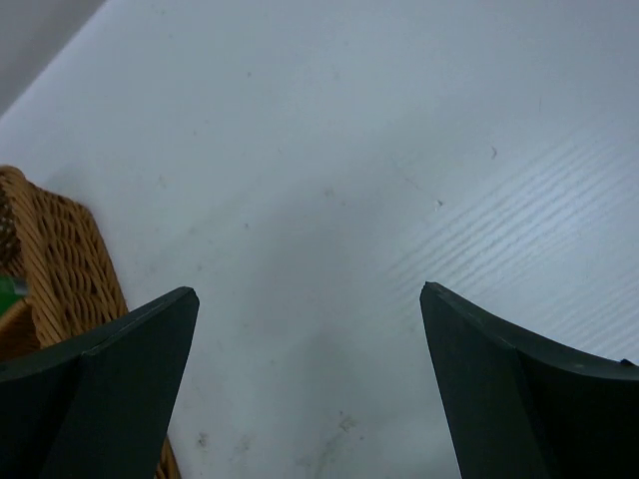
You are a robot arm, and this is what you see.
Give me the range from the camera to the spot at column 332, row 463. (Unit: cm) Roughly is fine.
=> 20 cm
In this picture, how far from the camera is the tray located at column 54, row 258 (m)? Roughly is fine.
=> 0.26 m
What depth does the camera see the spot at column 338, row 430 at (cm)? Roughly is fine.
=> 21 cm
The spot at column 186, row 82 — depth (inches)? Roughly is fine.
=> 13 in
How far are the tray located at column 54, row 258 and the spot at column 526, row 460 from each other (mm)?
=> 291 mm
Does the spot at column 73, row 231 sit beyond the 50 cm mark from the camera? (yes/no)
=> no
